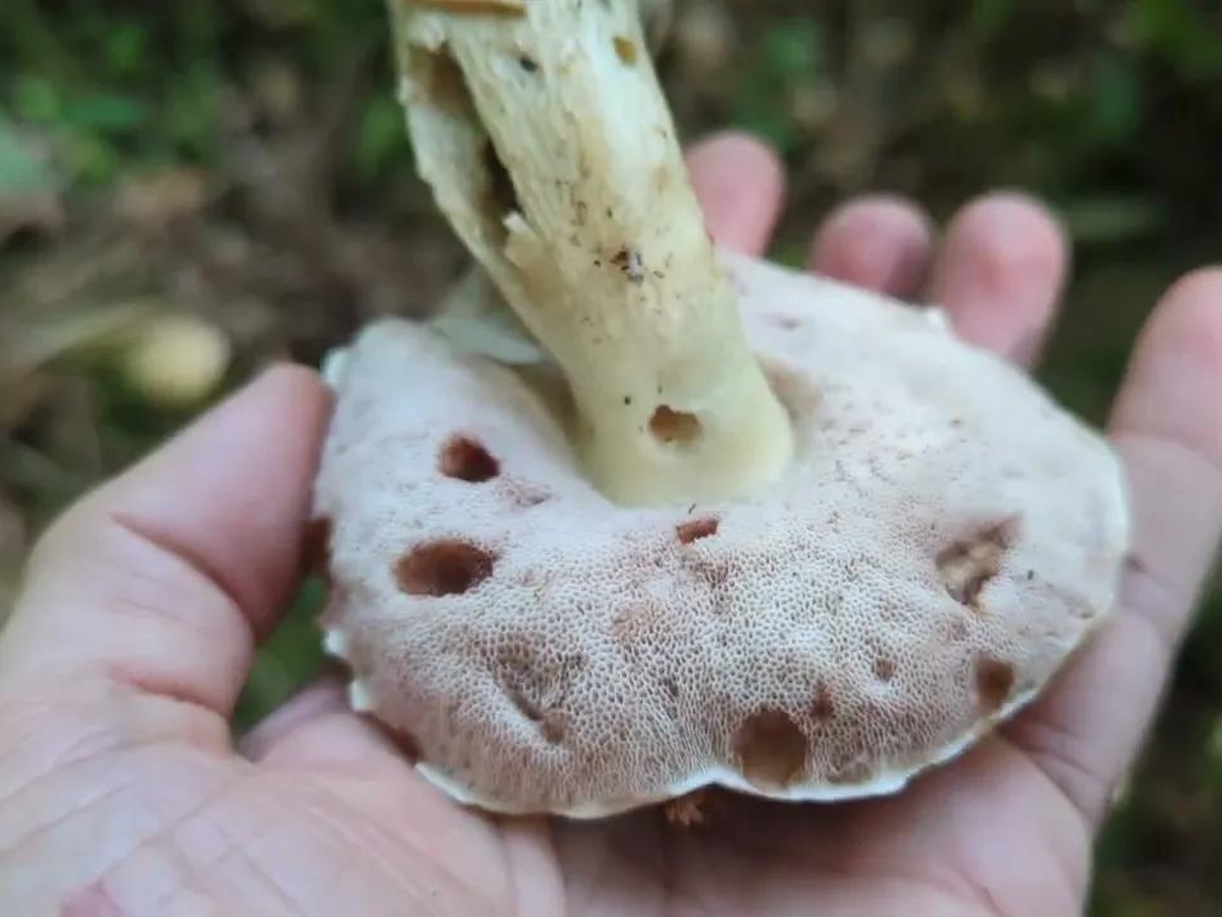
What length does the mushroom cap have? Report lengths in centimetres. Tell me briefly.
8.3 cm or so.
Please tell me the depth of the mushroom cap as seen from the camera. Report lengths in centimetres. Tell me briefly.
Around 20.7 cm.
